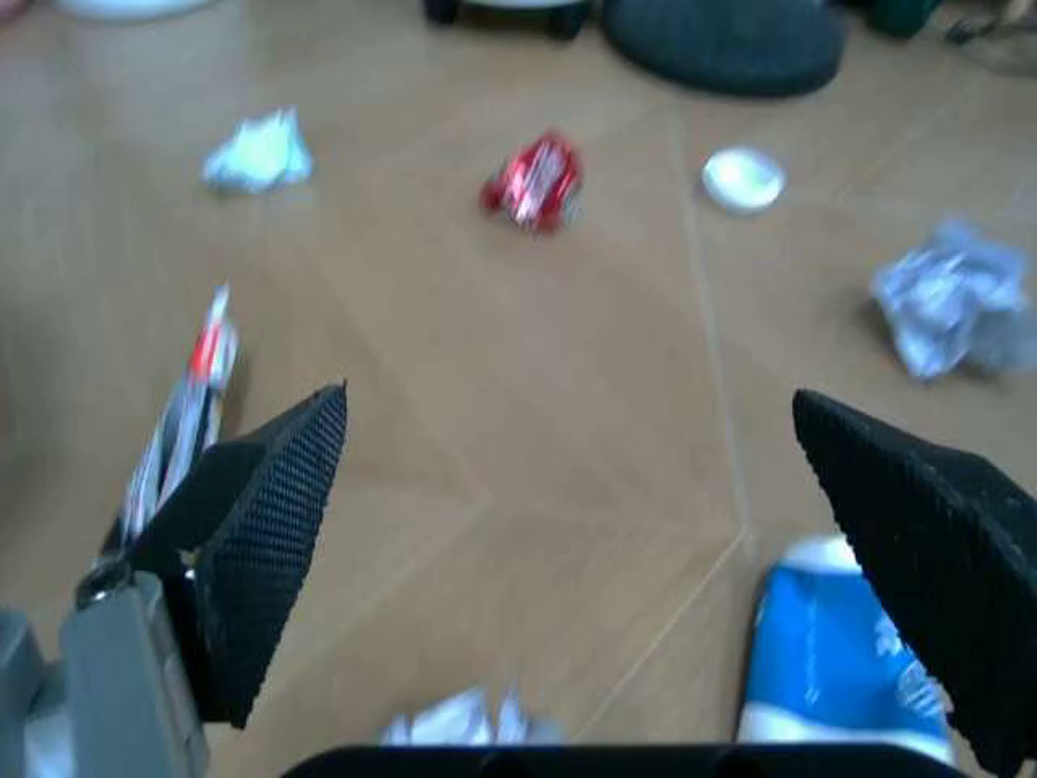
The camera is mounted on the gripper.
How wide does the hand have to open to take the red wrapper at <537, 177> in inches? Tell me briefly.
Maybe 3.2 inches.
Depth-wise, which is further back, the blue-white packet at <835, 658> or the tube at <187, 423>? Tell me briefly.
The tube is further away.
